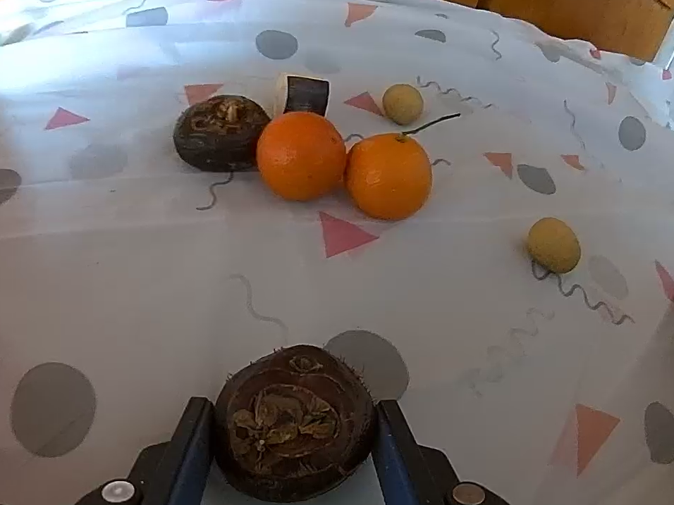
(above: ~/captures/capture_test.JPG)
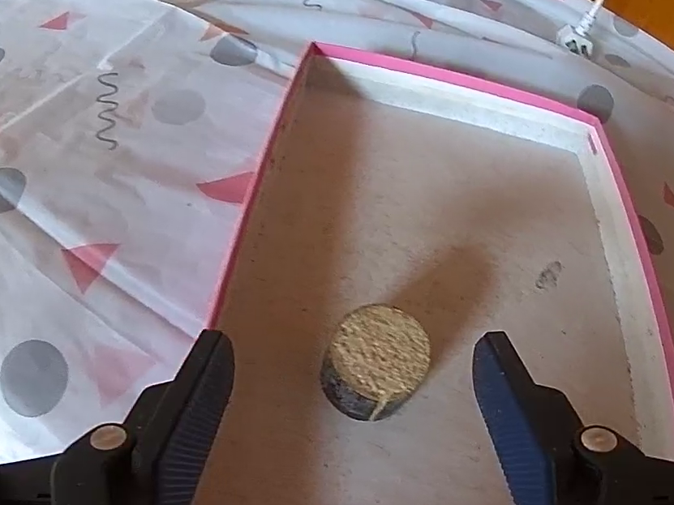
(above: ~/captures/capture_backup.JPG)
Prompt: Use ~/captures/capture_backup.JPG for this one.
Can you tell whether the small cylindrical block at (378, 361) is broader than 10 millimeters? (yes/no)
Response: Yes.

